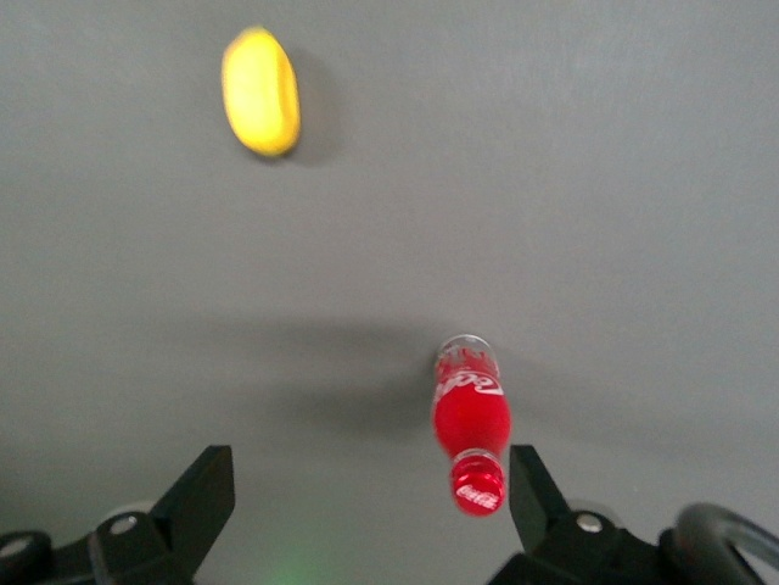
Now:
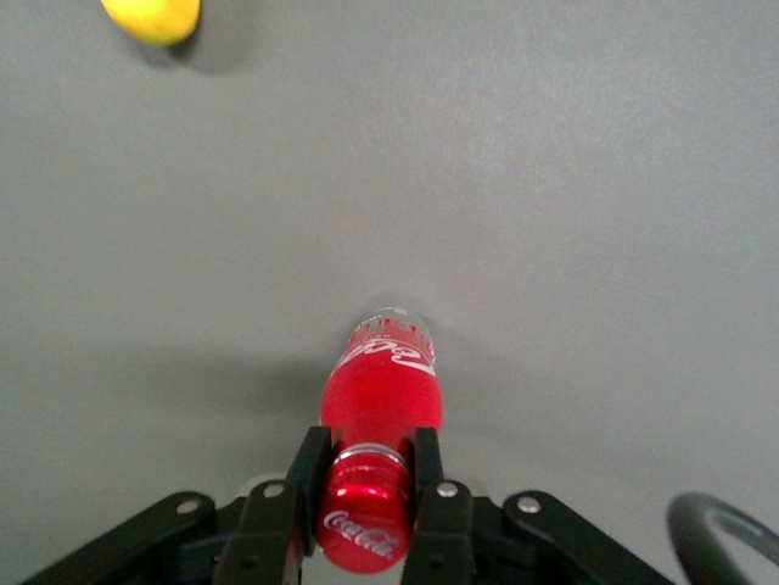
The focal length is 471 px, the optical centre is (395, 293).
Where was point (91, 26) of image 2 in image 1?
[221, 139]
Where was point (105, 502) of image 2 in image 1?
[254, 480]
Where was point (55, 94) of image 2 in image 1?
[198, 191]
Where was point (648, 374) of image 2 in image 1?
[664, 369]
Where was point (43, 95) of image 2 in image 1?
[189, 193]
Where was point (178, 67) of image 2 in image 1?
[285, 163]
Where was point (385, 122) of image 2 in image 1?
[444, 191]
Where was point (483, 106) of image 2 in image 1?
[521, 172]
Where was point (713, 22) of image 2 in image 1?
[706, 90]
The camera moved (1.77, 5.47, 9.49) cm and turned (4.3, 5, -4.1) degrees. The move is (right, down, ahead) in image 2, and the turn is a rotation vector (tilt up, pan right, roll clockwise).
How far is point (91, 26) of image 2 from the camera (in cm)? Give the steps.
Match in image 1: (221, 139)
Lens distortion: small
Corrected for the turn = (221, 139) rotated by (-4.3, -5, 4.1) degrees = (188, 159)
Disparity in y = 159 - 26 = 133 px
Pixels from centre = 159 - 293 = -134 px
Depth = (focal length × move down - pixels from centre × move ahead) / disparity = (471 × 5.47 - (-134) × 9.49) / 133 = (2576.37 - (-1271.66)) / 133 = 3848.03 / 133 = 28.9 cm
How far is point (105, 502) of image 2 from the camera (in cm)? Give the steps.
Match in image 1: (254, 480)
Lens distortion: small
Corrected for the turn = (254, 480) rotated by (-4.3, -5, 4.1) degrees = (187, 516)
Disparity in x = 187 - 105 = 82 px
Pixels from centre = 187 - 395 = -208 px
Depth = (focal length × move right - pixels from centre × move ahead) / disparity = (471 × 1.77 - (-208) × 9.49) / 82 = (833.67 - (-1973.92)) / 82 = 2807.59 / 82 = 34.2 cm
